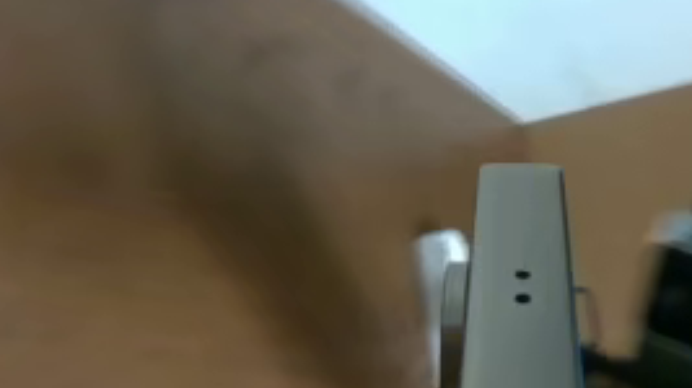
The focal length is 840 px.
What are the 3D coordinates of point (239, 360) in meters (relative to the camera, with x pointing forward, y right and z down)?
(0.540, -0.061, 0.101)

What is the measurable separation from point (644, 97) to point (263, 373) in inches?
31.56

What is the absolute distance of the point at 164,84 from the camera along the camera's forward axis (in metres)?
0.529

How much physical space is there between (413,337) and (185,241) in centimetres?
30.6

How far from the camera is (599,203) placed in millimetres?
1162

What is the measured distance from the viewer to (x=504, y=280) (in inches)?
3.60

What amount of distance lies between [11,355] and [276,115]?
0.906 feet

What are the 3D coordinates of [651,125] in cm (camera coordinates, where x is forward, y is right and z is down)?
(113.9, 43.2, -9.7)

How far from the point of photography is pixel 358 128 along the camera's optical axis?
74.8 centimetres

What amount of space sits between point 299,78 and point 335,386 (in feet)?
0.767

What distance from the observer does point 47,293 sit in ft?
1.395

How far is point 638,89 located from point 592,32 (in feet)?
0.829

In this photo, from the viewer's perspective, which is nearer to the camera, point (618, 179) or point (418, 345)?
point (418, 345)

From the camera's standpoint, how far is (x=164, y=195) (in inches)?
20.07

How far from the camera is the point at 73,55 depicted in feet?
1.538

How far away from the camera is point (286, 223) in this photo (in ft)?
2.011

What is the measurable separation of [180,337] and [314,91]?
0.258 meters

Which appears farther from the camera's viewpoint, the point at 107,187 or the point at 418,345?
the point at 418,345

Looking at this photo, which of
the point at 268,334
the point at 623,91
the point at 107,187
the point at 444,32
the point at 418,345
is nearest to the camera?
the point at 107,187

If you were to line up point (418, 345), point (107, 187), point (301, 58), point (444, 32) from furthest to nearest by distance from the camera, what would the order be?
point (444, 32), point (418, 345), point (301, 58), point (107, 187)

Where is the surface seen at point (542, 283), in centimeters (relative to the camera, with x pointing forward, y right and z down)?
(9.0, 2.1, 1.0)

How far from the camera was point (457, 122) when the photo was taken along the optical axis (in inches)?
38.46

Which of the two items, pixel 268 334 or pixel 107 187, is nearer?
pixel 107 187
